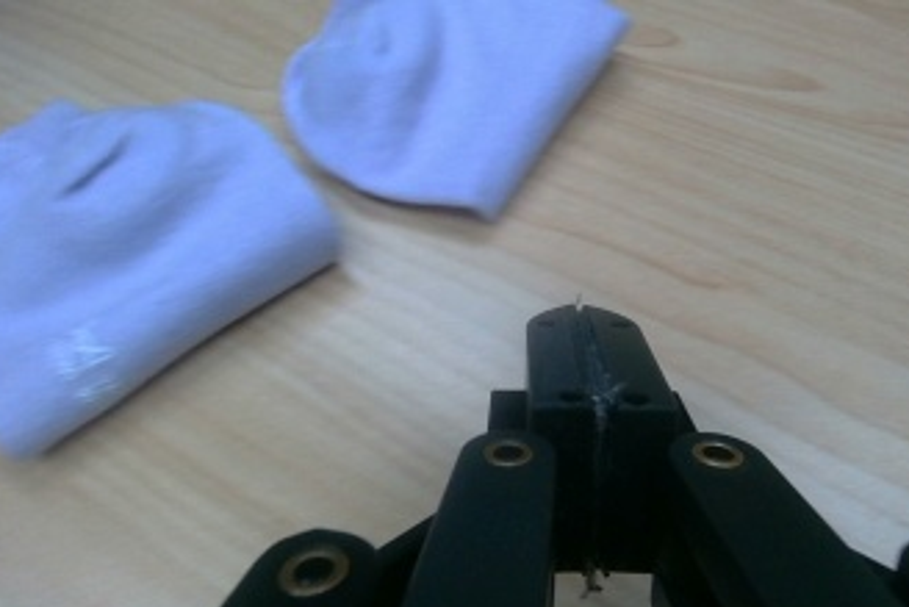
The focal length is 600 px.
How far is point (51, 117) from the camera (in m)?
0.176
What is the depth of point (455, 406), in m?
0.140
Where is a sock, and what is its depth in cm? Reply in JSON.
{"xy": [439, 84], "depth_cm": 17.2}
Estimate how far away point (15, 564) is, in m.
0.122
